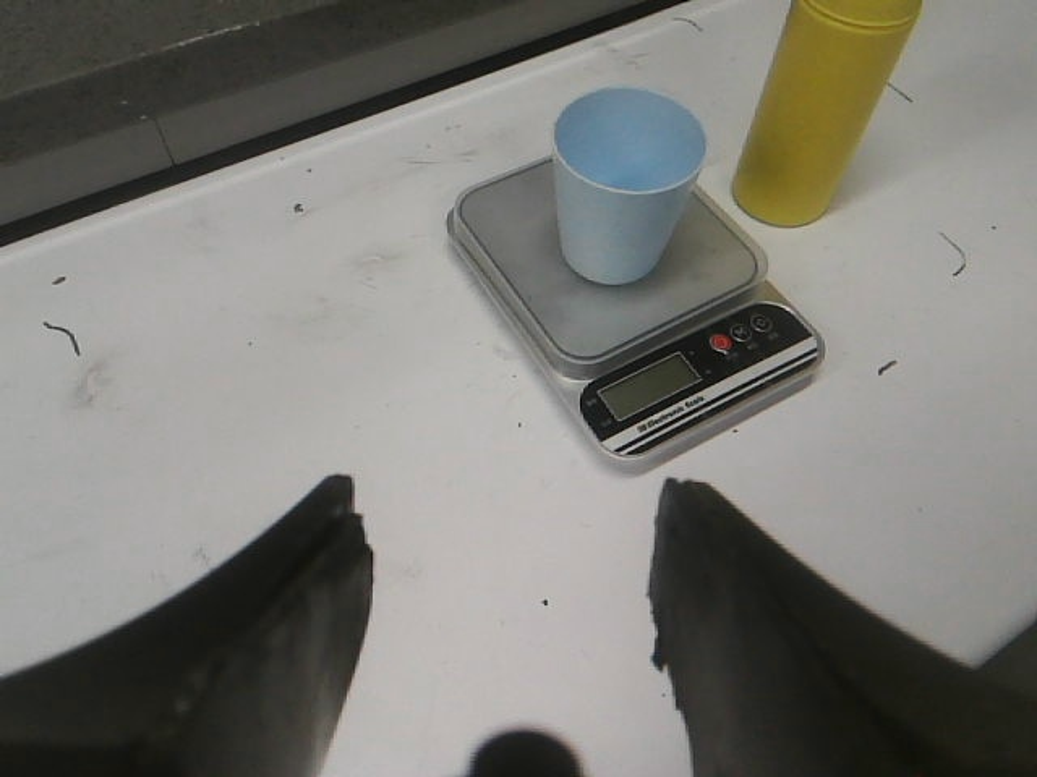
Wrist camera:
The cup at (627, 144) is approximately 2.6 inches in width.
